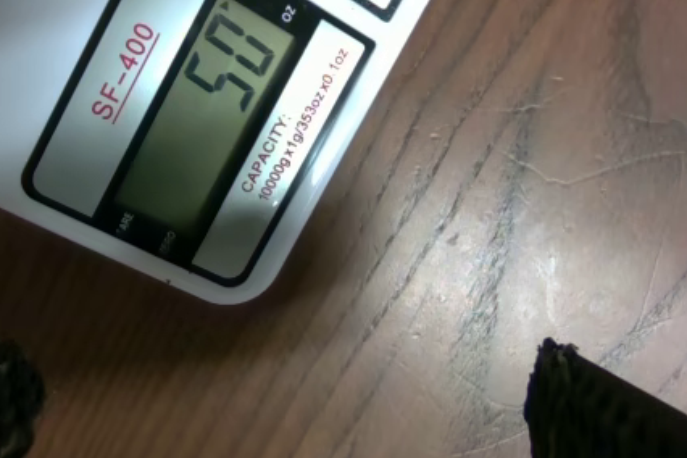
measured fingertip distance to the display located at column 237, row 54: 7.1 cm
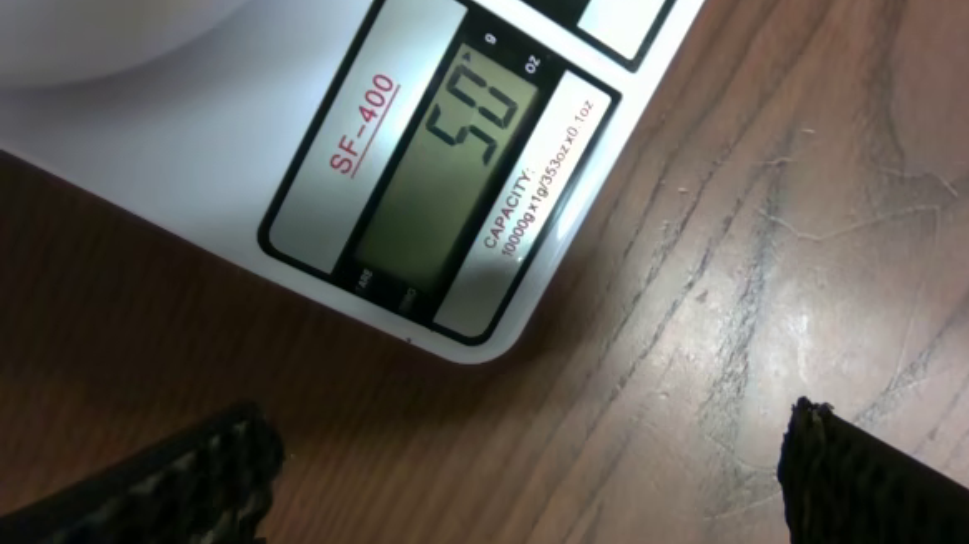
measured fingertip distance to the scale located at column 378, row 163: 6.7 cm
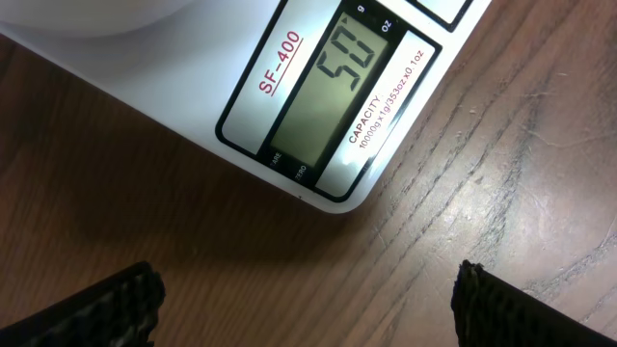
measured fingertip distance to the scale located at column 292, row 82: 6.9 cm
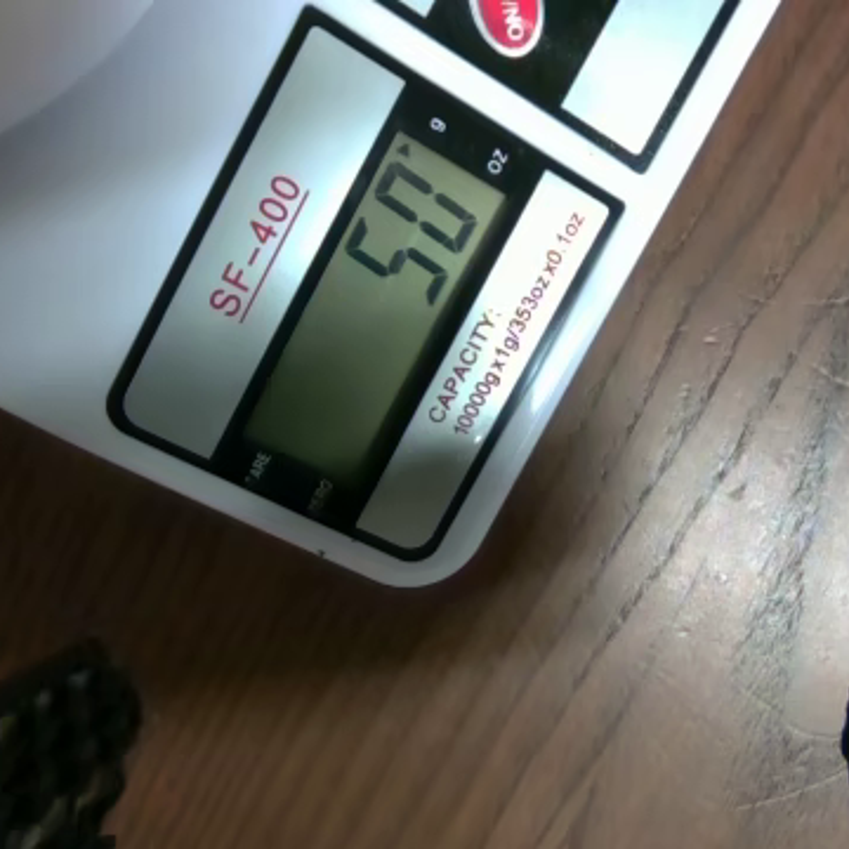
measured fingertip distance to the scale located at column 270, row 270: 7.1 cm
